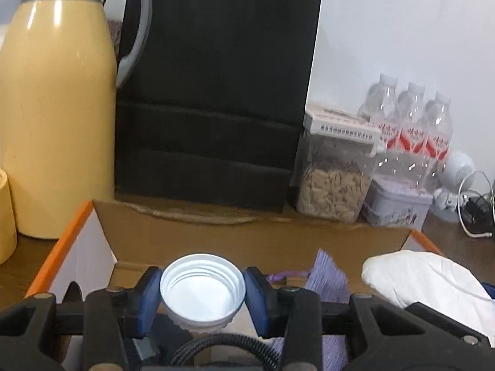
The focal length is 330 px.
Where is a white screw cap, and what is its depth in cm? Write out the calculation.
Pixel: (202, 292)
Endpoints: (202, 253), (202, 332)
Span in pixels = 332 - 253 = 79 px
Physical span ~ 3.4 cm
Distance = focal length * physical span / span in pixels = 330 * 3.4 / 79 = 14.2 cm
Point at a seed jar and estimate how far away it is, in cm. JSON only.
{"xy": [335, 177], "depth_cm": 43.2}
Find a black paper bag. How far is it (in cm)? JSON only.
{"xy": [220, 84], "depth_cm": 41.2}
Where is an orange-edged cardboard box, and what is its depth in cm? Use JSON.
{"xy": [64, 248], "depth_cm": 21.4}
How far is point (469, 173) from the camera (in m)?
0.468
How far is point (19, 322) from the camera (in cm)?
8.2
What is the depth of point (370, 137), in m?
0.378
